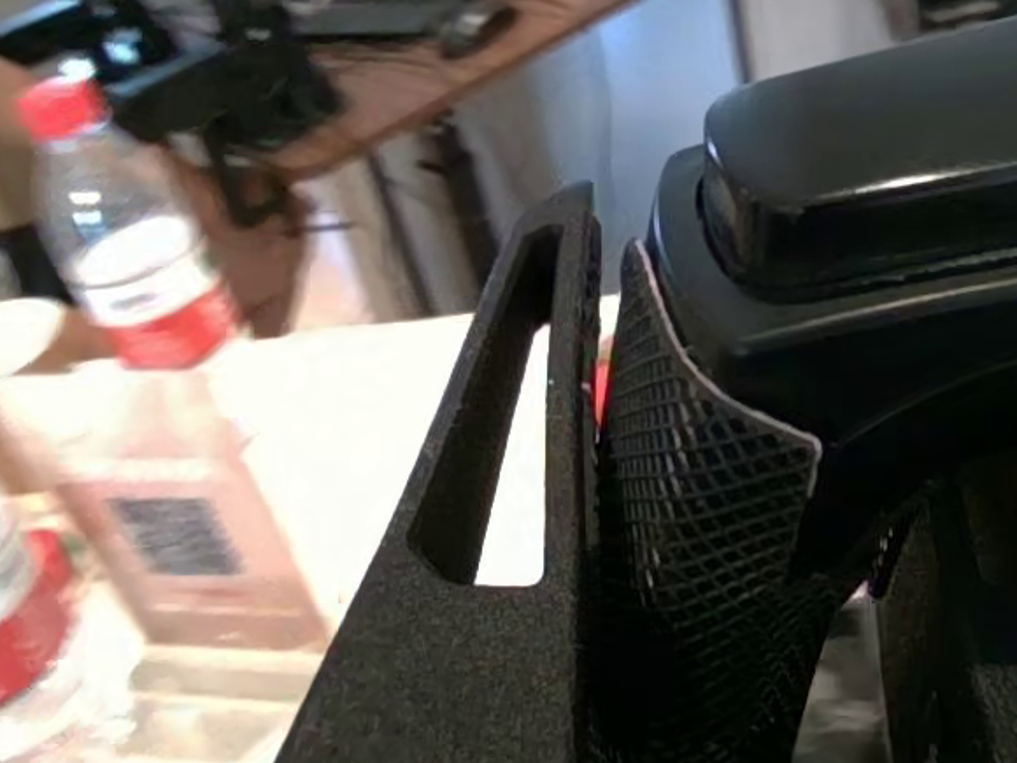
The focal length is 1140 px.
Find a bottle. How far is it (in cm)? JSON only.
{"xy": [123, 239], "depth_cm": 54.4}
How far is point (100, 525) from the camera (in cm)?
45.3
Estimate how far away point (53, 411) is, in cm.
41.7
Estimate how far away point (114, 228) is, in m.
0.54
